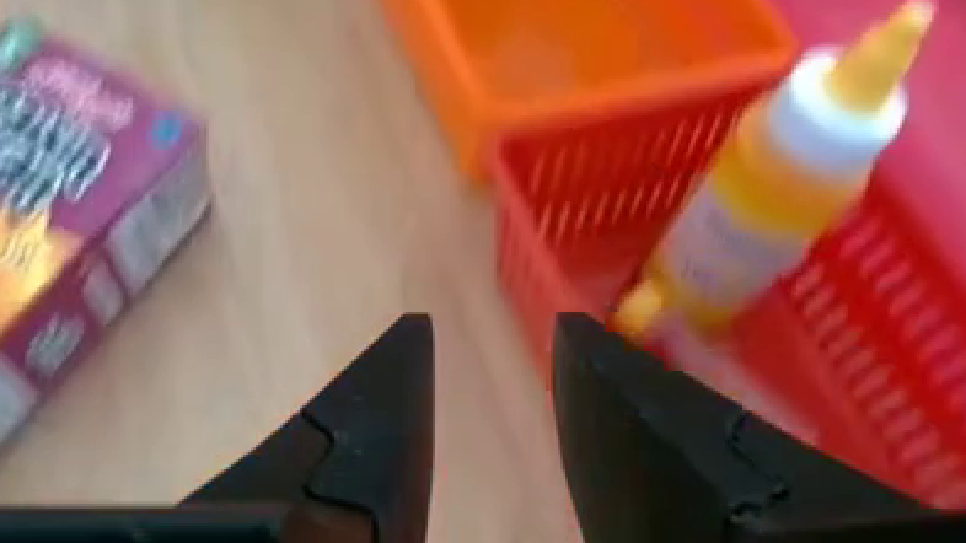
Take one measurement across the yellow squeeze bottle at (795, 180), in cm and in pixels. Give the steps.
Actual span ≈ 3.2 cm
Edge pixels: (731, 135), (842, 213)
Span in the image = √((842 − 731)² + (213 − 135)²) = 136 px
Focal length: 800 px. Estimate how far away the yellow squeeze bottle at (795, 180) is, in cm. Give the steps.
Distance = focal length × actual span ÷ span in the image = 800 × 3.2 ÷ 136 = 18.8 cm
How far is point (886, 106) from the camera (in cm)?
17.6
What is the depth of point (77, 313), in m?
0.208
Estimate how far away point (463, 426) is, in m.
0.227
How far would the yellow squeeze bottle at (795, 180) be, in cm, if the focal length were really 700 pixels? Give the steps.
Distance = focal length × actual span ÷ span in the image = 700 × 3.2 ÷ 136 = 16.5 cm
